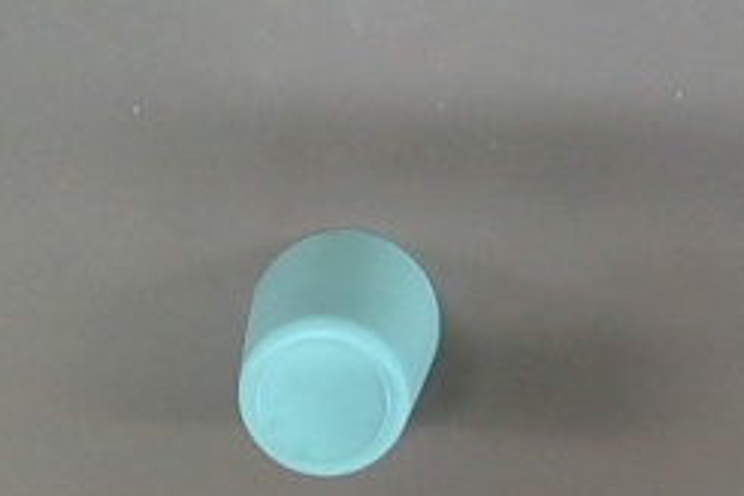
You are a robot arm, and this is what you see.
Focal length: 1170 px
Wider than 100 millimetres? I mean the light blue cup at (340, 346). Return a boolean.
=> false
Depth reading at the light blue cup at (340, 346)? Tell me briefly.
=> 378 millimetres from the camera.
